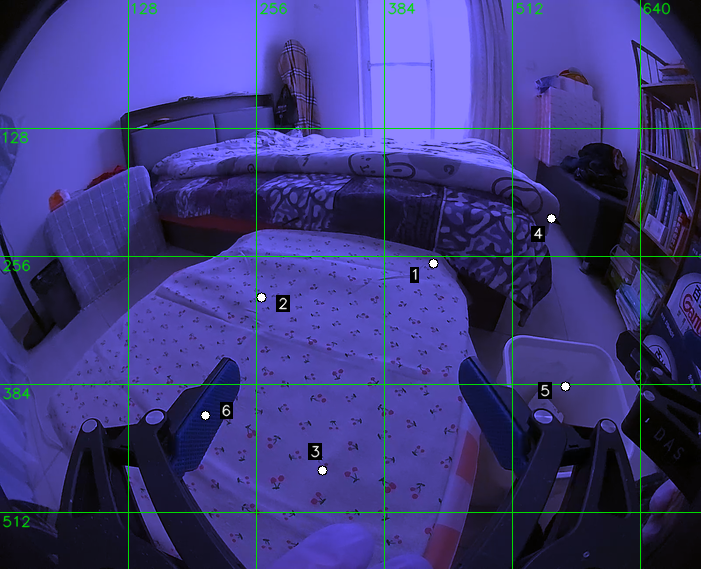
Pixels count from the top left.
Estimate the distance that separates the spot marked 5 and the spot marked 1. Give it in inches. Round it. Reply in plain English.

14in or so.

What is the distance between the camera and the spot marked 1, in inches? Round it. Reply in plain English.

21in.

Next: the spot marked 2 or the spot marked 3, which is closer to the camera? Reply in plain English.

I'd say the spot marked 3.

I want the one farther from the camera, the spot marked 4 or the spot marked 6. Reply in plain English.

I'd go with the spot marked 4.

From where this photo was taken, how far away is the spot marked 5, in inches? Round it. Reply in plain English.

It's roughly 14in from the lens.

